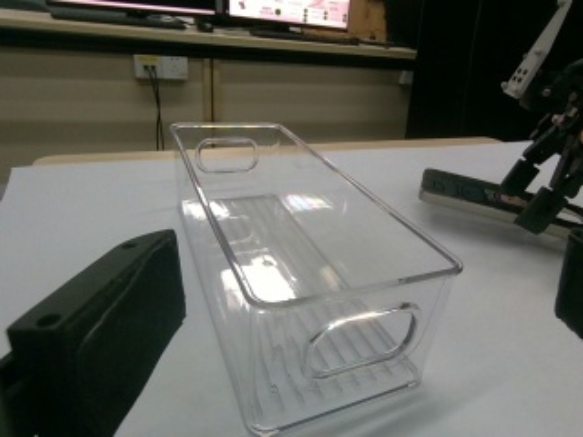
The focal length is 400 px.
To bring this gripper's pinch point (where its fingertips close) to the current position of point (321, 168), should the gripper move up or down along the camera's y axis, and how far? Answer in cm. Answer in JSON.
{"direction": "up", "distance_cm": 4.4}

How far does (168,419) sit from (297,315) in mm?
88

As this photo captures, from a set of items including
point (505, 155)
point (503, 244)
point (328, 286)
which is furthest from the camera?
point (505, 155)

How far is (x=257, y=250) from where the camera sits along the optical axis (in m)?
0.310

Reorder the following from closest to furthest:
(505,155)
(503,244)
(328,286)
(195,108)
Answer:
(328,286) < (503,244) < (505,155) < (195,108)

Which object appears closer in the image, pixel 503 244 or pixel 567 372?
pixel 567 372

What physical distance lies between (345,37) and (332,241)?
6.413ft

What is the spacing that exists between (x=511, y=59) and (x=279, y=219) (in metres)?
1.390

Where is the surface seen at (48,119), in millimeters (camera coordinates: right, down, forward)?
(-785, -323, 1361)

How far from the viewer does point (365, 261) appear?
0.828ft

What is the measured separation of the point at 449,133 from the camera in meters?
1.622

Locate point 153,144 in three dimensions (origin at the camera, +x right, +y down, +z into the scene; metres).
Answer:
(-0.509, -0.276, 1.535)

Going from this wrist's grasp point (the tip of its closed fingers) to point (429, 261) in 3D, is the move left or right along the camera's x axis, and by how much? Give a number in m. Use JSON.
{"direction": "right", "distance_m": 0.048}

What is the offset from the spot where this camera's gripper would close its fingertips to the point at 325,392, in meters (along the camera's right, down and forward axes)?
(-0.005, 0.071, 0.066)

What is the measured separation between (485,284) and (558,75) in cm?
17.3

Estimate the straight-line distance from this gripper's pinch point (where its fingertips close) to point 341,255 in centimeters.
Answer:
17.4

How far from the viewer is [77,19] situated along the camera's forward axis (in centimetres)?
145.3

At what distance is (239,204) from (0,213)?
19.3 cm

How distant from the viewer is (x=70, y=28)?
1.064 m

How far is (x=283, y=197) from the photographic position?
386 millimetres

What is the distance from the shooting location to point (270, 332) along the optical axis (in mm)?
148

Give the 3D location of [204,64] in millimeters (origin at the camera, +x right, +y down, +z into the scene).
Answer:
(-317, -572, 1503)

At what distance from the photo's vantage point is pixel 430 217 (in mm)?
383

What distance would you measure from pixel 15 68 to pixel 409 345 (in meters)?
1.495

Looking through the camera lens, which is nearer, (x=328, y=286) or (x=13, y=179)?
(x=328, y=286)

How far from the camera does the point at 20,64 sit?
127.4cm
